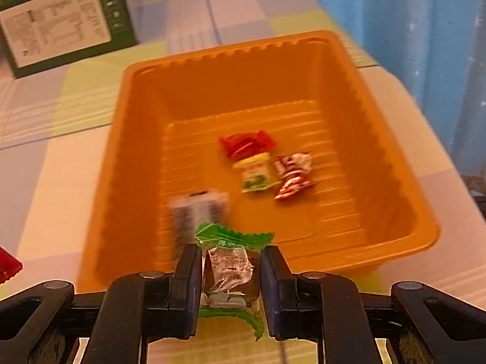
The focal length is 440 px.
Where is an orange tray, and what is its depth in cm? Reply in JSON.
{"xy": [298, 88], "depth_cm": 44.4}
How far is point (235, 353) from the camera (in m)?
0.264
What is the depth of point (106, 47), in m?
0.606
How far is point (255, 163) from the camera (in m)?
0.374
